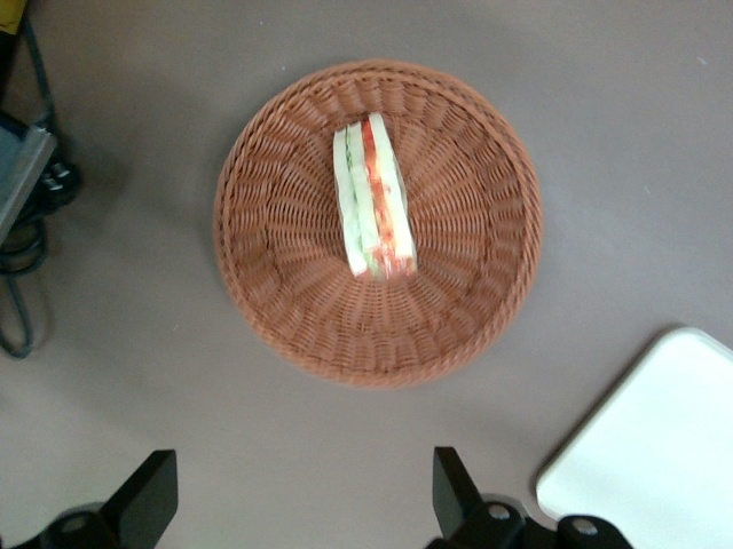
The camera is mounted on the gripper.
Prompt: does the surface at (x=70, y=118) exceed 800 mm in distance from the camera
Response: no

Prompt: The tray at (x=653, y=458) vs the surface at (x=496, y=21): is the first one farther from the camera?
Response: yes

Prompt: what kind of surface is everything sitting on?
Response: a plain grey surface

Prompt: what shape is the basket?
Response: it's round.

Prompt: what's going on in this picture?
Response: a wrapped sandwich sits in a round woven basket, with a white rounded-corner object, some dark cables and black gripper parts around the edges.

